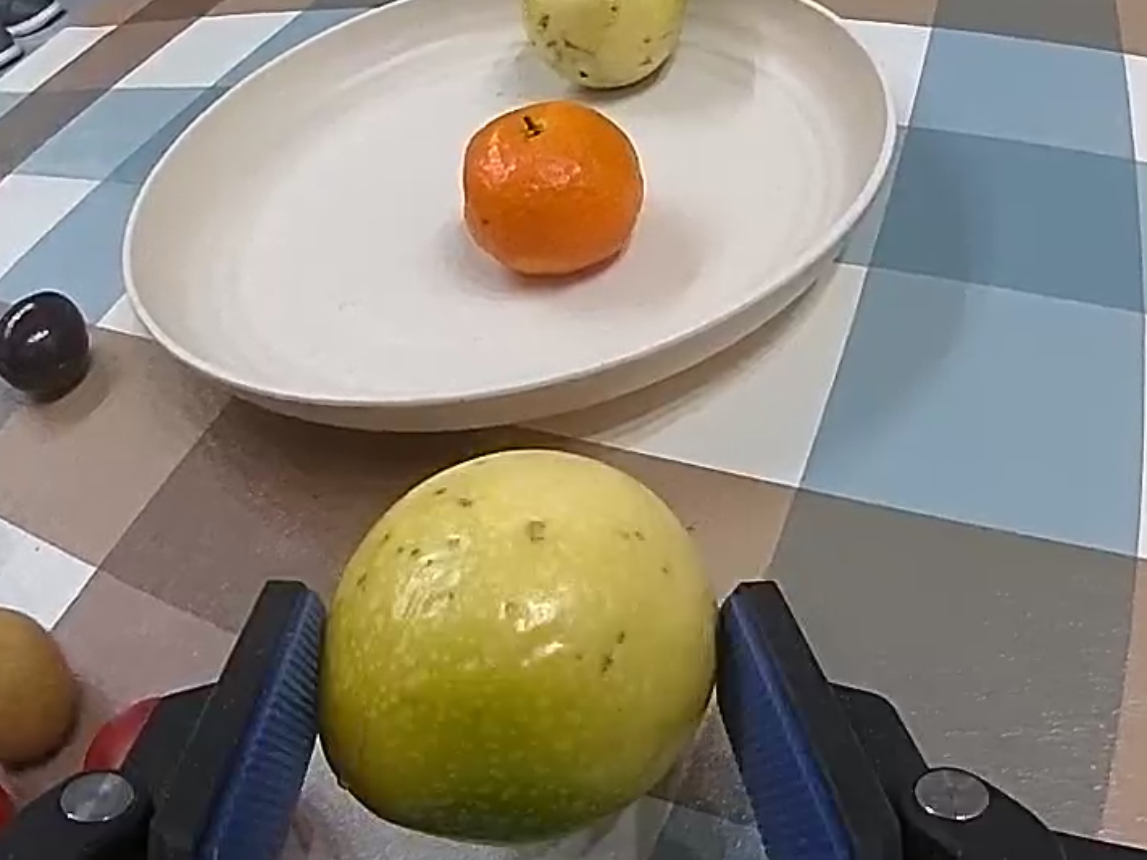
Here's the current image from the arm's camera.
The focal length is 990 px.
- Pulled directly away from the camera, would the orange at [552, 192] lead the way ahead of the large yellow-green fruit at [520, 647]? Return JSON.
- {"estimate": "yes"}
- If the dark plum and the large yellow-green fruit at [520, 647] got mixed up and traded places, where would the large yellow-green fruit at [520, 647] sit relative to the dark plum afterward, left or right? Return JSON.
- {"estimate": "left"}
- Suppose a gust pushed the orange at [552, 192] leftward in the camera's view. Would that bring it nearer to the dark plum side to side? Return JSON.
- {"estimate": "yes"}
- Sweeping upward from the bottom border of the picture, would the dark plum be reached before the large yellow-green fruit at [520, 647]? Return JSON.
- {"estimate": "no"}
- If the items were listed from top to bottom as they appear in the image, would the orange at [552, 192] come after the large yellow-green fruit at [520, 647]? Return JSON.
- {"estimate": "no"}
